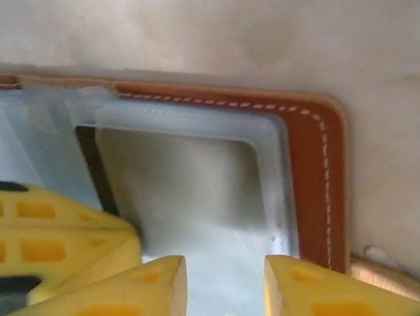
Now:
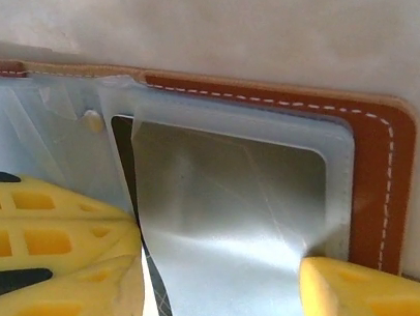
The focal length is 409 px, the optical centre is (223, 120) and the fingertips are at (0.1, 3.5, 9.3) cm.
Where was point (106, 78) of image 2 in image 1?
[84, 89]
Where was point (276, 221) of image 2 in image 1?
[229, 212]
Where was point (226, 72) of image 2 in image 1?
[173, 78]
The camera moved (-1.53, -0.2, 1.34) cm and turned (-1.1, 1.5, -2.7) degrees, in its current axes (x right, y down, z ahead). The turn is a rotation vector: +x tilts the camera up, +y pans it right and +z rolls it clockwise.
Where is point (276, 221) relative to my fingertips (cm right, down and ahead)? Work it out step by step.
Same point in image 1: (229, 212)
Lens distortion: small
Without the rotation = (229, 212) rotated by (1.1, -1.5, 2.7) degrees = (214, 204)
Disparity in x = 214 - 276 = -62 px
Pixels from centre = 214 - 223 = -9 px
Depth = (focal length * move right - pixels from centre * move ahead) / disparity = (409 * (-1.53) - (-9) * 1.34) / (-62) = (-625.77 - (-12.06)) / (-62) = -613.71 / (-62) = 9.9 cm
Right of the camera = (x - centre x) * depth / focal length = (276 - 223) * 9.9 / 409 = 1.3 cm
Down from the camera = (y - centre y) * depth / focal length = (221 - 120) * 9.9 / 409 = 2.4 cm
From the fingertips = (right, down, depth) - fingertips = (1.3, 2.4, 9.9) - (0.1, 3.5, 9.3) = (1.2, -1.1, 0.6) cm
Between the fingers? maybe
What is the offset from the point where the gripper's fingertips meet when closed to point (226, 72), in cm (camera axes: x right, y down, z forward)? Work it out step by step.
Same point in image 1: (173, 78)
Lens distortion: small
Without the rotation = (173, 78) rotated by (1.1, -1.5, 2.7) degrees = (164, 67)
Disparity in x = 164 - 226 = -62 px
Pixels from centre = 164 - 223 = -59 px
Depth = (focal length * move right - pixels from centre * move ahead) / disparity = (409 * (-1.53) - (-59) * 1.34) / (-62) = (-625.77 - (-79.06)) / (-62) = -546.71 / (-62) = 8.8 cm
Right of the camera = (x - centre x) * depth / focal length = (226 - 223) * 8.8 / 409 = 0.1 cm
Down from the camera = (y - centre y) * depth / focal length = (72 - 120) * 8.8 / 409 = -1.0 cm
From the fingertips = (right, down, depth) - fingertips = (0.1, -1.0, 8.8) - (0.1, 3.5, 9.3) = (0.0, -4.5, -0.5) cm
Between the fingers? no
